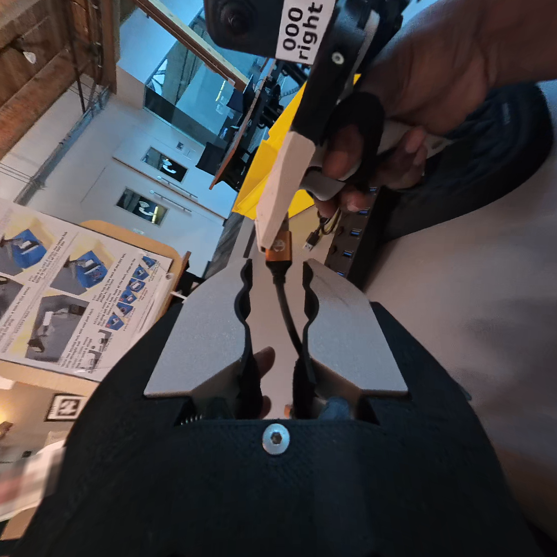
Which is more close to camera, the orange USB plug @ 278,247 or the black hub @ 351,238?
The orange USB plug
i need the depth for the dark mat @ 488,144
17.7 centimeters
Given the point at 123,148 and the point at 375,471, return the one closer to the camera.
The point at 375,471
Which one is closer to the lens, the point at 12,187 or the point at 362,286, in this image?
The point at 362,286
